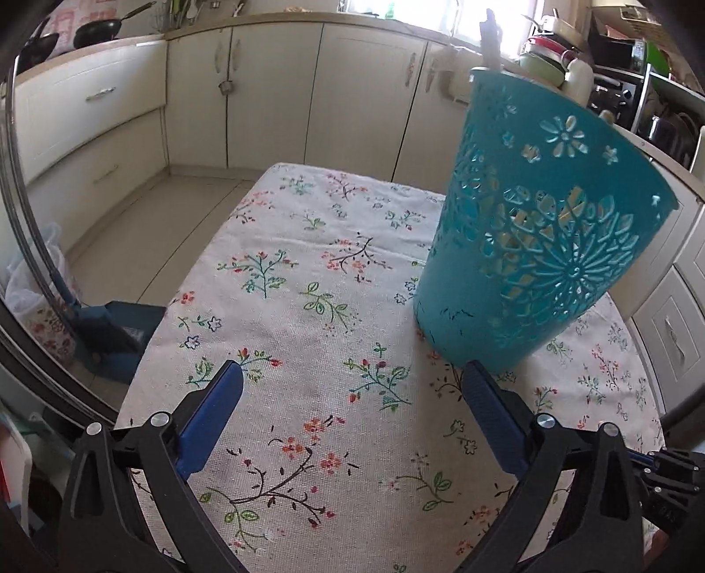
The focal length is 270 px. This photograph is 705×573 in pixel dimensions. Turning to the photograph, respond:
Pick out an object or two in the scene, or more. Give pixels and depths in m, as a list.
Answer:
- teal cut-out basket (537, 246): 0.089 m
- floral tablecloth (308, 309): 0.170 m

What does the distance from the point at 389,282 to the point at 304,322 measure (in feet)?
0.238

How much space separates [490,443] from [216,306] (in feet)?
0.536

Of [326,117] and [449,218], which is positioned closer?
[449,218]

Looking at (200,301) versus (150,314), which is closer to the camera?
(200,301)

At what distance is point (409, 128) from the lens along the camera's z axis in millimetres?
872

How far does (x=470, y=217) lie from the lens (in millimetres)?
114

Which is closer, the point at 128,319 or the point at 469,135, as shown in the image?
the point at 469,135

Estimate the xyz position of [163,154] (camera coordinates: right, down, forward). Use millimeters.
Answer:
(-928, -653, 980)

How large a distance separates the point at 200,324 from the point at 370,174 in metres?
1.033

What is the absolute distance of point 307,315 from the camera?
0.166 metres

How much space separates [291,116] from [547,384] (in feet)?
3.641

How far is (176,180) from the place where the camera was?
1.078 m

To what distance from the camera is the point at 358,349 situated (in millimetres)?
158

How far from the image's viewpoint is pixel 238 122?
0.909 metres

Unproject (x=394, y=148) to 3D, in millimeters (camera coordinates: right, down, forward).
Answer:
(166, -535, 942)

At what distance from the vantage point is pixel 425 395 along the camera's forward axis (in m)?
0.143

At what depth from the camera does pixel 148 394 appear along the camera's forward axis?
0.349ft
